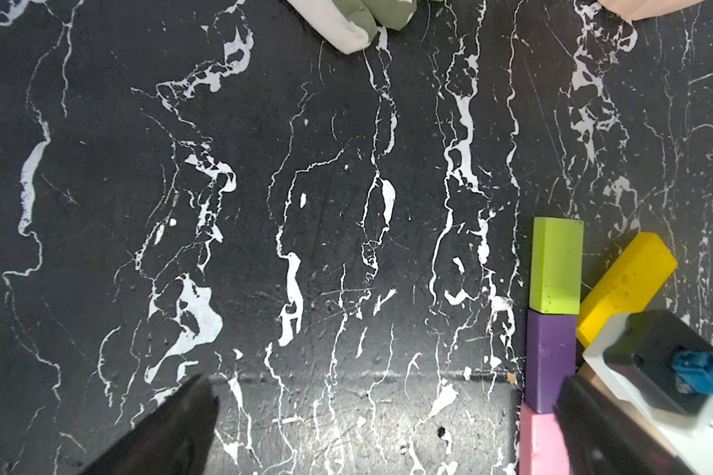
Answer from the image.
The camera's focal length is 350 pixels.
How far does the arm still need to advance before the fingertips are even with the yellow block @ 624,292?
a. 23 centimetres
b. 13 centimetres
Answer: b.
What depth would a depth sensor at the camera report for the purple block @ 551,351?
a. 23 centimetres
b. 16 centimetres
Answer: a.
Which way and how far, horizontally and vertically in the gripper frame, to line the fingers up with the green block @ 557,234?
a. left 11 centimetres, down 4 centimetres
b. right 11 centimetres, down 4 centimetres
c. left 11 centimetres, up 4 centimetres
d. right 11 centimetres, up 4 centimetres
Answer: b.
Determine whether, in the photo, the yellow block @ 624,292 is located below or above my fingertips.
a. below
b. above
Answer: b.
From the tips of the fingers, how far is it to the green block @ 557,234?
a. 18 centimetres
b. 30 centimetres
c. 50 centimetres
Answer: a.
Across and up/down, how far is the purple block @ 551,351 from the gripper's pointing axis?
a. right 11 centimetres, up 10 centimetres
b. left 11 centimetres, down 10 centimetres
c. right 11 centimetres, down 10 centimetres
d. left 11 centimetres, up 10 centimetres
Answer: c.
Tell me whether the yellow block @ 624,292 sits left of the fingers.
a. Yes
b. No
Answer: b.
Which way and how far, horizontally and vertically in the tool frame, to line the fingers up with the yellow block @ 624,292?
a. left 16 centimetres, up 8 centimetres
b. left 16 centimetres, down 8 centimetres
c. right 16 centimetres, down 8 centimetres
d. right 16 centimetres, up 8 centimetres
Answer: c.
